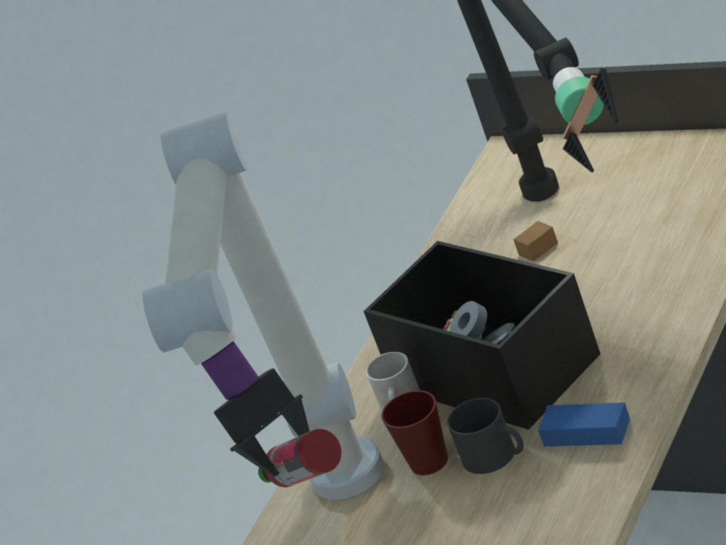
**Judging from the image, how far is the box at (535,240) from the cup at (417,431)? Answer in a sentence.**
It comes to 0.58 metres.

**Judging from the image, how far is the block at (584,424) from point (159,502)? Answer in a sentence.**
It comes to 2.03 metres.

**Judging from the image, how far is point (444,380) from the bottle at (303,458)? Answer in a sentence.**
It comes to 0.64 metres.

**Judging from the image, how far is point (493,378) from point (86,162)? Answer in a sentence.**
It comes to 3.44 metres.

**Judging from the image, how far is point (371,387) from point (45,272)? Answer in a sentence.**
It comes to 2.84 metres.

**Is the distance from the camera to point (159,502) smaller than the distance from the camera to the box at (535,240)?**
No.

